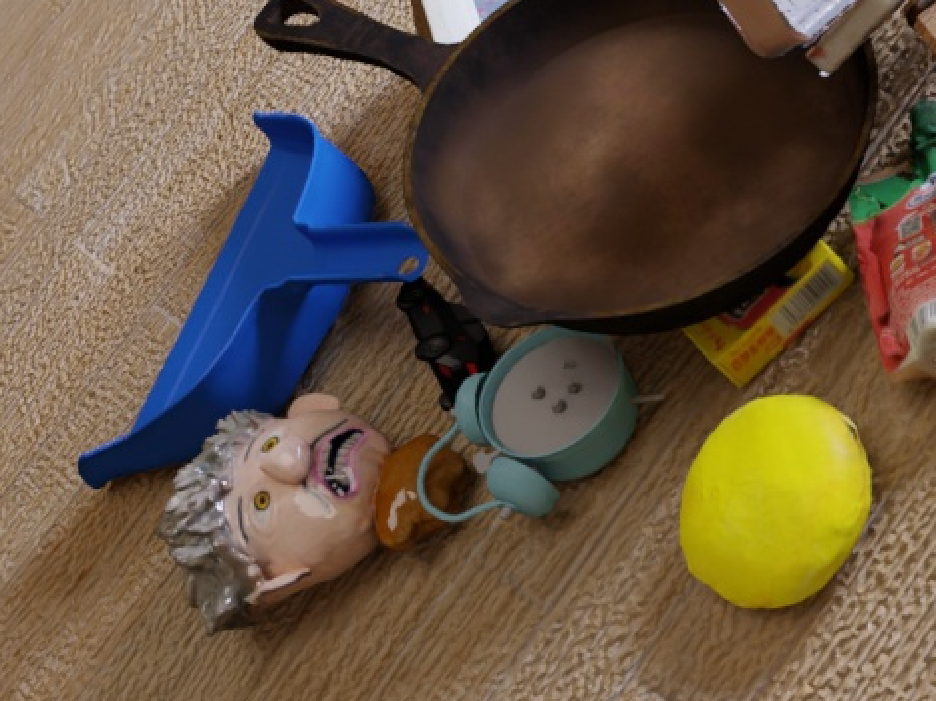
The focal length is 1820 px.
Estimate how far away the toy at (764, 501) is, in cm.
76.8
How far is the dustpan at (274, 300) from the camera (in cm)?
100.9
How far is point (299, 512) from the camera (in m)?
0.871
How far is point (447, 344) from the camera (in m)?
0.918
